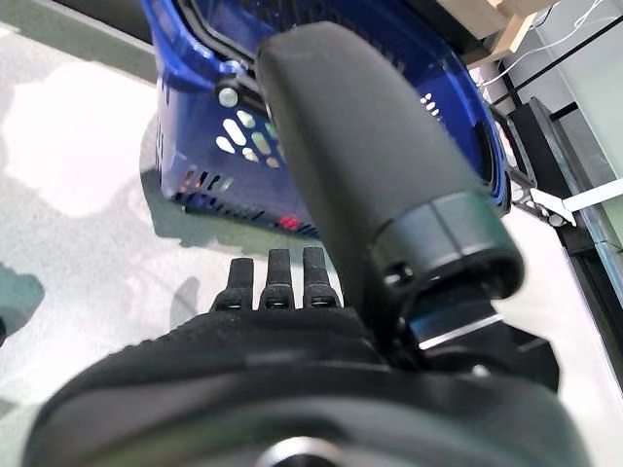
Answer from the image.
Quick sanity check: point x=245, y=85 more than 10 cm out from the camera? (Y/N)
Y
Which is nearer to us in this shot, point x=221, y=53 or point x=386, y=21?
point x=221, y=53
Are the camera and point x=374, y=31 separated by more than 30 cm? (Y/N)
Y
